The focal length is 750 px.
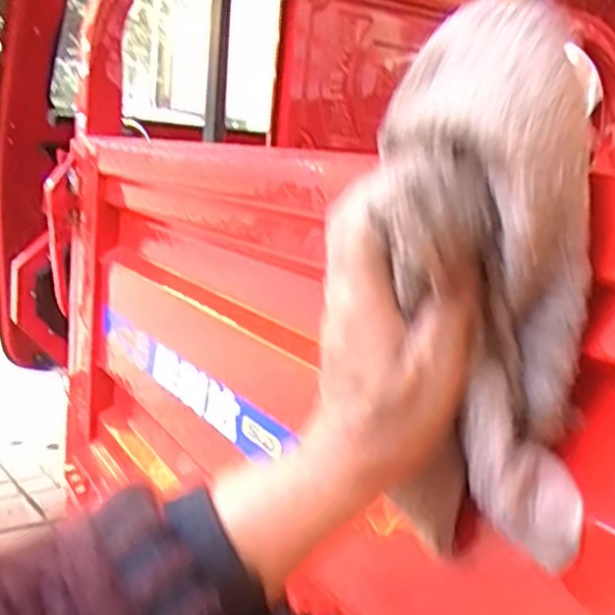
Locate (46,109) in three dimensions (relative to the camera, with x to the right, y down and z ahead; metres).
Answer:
(-0.694, -0.526, 2.018)

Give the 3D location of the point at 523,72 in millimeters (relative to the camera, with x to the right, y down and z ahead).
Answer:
(83, -90, 290)

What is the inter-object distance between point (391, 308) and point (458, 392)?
0.048m

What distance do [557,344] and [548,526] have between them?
0.078m

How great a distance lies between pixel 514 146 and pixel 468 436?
12.7 centimetres

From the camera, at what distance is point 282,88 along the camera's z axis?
44.00 inches

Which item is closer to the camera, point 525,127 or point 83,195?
point 525,127

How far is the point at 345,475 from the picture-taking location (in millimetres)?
329

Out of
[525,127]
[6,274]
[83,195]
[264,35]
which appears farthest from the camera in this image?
[6,274]

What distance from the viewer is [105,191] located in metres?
0.965

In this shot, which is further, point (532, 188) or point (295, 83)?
point (295, 83)

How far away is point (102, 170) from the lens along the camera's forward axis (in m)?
0.963

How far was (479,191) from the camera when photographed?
12.21 inches

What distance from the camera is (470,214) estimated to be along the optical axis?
310mm

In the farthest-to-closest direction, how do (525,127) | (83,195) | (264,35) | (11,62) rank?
(11,62) → (264,35) → (83,195) → (525,127)

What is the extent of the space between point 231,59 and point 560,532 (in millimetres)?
967

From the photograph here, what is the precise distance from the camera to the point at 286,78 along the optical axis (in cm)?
111.3

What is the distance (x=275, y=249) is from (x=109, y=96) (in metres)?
0.423

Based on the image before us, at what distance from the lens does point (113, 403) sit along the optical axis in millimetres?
1045

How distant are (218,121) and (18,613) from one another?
976 mm

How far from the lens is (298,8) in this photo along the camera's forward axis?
1090mm

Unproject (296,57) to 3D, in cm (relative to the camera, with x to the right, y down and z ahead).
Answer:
(-1.7, -36.9, 111.6)
